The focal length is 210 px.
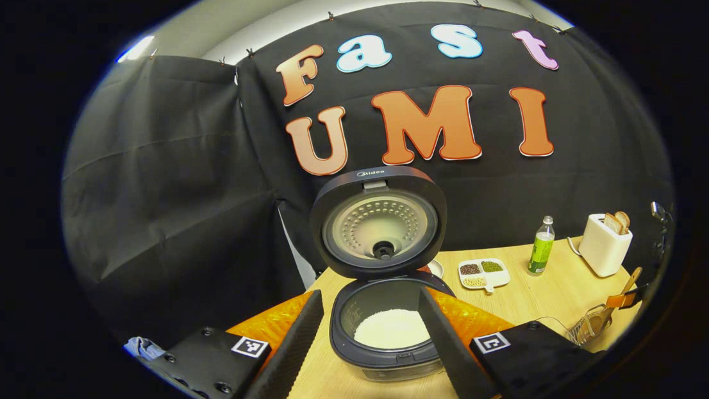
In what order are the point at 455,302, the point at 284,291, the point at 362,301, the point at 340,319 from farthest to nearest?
the point at 284,291 > the point at 362,301 > the point at 340,319 > the point at 455,302

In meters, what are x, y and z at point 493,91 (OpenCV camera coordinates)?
(0.486, -0.442, 0.501)

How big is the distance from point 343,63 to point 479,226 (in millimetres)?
942

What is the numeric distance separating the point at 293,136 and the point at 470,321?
1018mm

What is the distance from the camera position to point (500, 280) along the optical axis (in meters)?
0.45

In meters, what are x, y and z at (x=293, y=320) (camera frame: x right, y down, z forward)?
(-0.036, 0.078, 0.095)

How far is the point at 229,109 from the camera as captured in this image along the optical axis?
86.0cm

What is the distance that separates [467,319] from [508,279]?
0.57 m

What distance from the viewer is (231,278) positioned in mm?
744

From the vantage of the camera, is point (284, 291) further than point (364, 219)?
Yes

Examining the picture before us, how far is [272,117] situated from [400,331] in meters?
1.16

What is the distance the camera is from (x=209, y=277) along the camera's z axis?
0.63 meters

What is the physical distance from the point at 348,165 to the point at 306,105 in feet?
1.27

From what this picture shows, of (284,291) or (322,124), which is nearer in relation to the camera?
(322,124)

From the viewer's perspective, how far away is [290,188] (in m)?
1.10

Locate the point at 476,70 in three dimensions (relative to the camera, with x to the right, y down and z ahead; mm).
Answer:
(433, -537, 501)

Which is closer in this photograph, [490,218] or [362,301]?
[362,301]

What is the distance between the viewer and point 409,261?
40.1cm

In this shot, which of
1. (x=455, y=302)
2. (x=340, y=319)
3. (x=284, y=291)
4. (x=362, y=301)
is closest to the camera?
(x=455, y=302)

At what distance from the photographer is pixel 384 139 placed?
0.73 metres

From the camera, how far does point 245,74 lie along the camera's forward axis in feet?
2.88

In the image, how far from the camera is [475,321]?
7.9 centimetres

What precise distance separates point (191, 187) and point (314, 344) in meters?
0.76
